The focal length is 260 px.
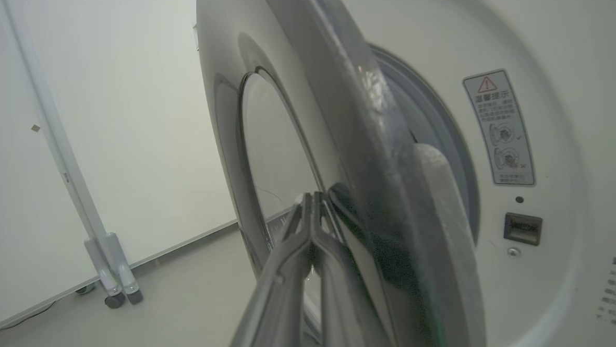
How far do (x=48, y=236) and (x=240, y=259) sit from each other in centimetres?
64.0

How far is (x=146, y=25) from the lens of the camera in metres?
0.935

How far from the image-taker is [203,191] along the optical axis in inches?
47.07

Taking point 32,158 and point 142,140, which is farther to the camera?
point 142,140

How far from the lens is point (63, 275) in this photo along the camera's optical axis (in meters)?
0.876

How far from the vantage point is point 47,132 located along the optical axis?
2.596ft

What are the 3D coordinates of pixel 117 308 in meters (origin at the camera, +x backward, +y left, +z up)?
(-0.907, 0.670, -0.474)

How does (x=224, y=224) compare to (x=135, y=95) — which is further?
(x=224, y=224)

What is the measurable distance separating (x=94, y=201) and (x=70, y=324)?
430 mm

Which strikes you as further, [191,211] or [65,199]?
[191,211]

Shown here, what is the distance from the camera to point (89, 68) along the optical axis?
845 mm

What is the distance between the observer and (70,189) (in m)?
0.865

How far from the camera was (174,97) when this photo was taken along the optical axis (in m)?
1.015

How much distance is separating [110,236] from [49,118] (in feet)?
1.390

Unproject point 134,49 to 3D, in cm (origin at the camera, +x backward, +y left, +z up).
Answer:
(-91.3, 62.9, 45.0)

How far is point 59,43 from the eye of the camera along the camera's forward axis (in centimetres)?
76.9

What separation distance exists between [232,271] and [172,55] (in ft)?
2.851
